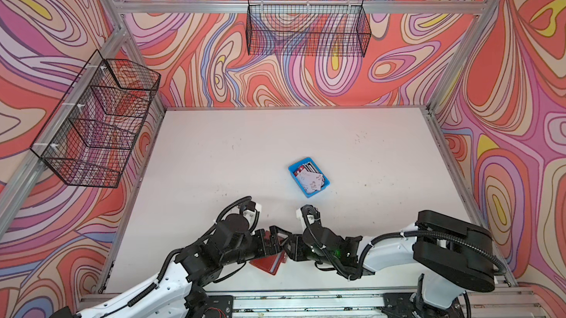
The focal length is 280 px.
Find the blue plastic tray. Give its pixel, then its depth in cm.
(292, 169), 100.8 cm
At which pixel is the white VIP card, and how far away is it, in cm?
(312, 181), 95.5 cm
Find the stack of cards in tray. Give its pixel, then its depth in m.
(308, 169), 0.993 m
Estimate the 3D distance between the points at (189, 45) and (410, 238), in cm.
95.2
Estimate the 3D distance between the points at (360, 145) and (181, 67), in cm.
77.5
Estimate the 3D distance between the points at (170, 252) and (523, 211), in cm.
93.4
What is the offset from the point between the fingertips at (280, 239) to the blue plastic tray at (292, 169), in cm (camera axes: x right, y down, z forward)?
3.8, -16.7, 22.5
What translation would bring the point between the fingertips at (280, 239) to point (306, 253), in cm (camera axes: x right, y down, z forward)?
6.8, 2.6, -3.6
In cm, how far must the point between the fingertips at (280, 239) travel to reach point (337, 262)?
18.4
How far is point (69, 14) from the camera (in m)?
0.748
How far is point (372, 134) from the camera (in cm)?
115.9
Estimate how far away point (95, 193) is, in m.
0.844
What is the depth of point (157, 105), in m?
1.225
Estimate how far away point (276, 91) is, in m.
1.229
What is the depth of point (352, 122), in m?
1.217
